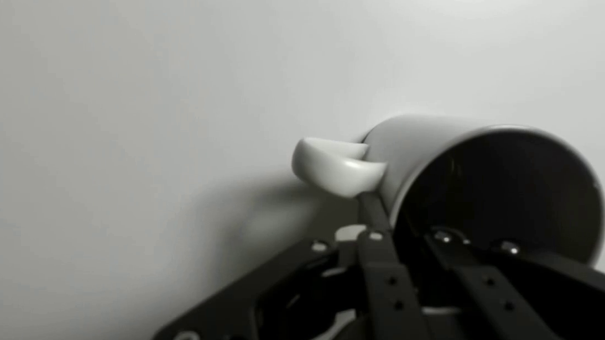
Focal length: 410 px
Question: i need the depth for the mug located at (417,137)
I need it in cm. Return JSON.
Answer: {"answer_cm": 17.1}

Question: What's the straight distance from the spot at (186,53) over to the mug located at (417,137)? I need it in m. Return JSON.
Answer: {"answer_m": 0.152}

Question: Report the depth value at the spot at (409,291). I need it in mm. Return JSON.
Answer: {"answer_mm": 94}

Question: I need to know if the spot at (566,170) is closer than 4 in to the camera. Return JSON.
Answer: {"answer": false}

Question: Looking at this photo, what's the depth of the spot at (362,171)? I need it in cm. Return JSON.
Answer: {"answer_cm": 17.1}

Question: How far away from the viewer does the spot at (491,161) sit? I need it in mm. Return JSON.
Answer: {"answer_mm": 204}

